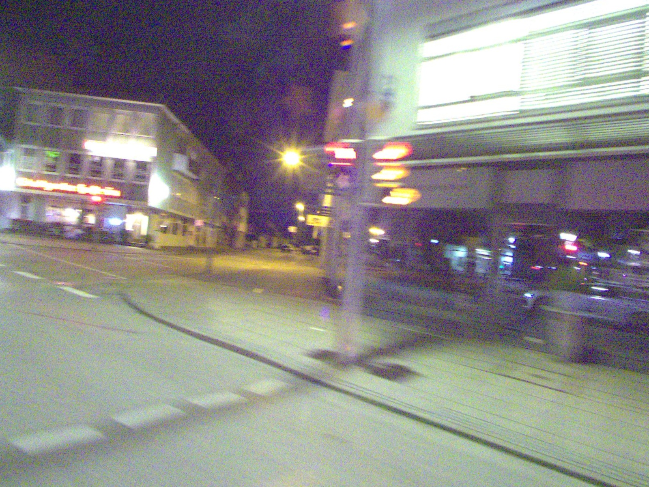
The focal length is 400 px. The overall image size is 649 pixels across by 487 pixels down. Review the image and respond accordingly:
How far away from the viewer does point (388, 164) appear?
204 inches

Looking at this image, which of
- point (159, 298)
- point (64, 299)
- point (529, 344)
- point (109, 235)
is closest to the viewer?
point (529, 344)

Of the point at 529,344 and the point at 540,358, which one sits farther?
the point at 529,344

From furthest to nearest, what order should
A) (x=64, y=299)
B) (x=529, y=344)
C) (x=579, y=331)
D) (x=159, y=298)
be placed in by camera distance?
1. (x=159, y=298)
2. (x=64, y=299)
3. (x=529, y=344)
4. (x=579, y=331)

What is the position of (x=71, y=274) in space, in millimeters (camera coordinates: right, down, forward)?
(-7750, 932, 12122)

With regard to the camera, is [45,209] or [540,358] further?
[45,209]

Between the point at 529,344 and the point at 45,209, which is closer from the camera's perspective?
the point at 529,344

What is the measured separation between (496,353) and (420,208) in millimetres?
3385

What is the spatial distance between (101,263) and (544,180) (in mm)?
16652

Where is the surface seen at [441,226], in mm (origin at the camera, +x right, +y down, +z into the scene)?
(4102, -561, 14204)

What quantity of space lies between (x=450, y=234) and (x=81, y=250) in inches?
795

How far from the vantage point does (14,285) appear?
29.2 feet

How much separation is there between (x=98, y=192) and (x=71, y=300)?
24188 millimetres

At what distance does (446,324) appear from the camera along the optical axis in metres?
8.38

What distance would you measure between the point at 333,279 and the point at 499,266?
33.2 feet

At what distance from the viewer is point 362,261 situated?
545cm

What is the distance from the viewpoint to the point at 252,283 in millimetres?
14518

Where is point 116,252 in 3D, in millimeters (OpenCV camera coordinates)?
(-12724, 546, 24232)

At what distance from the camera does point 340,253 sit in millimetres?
15255

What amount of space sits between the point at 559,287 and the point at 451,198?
2.72 meters

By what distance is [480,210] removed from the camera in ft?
26.7

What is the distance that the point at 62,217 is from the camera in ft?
102

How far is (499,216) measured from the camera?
7923 mm
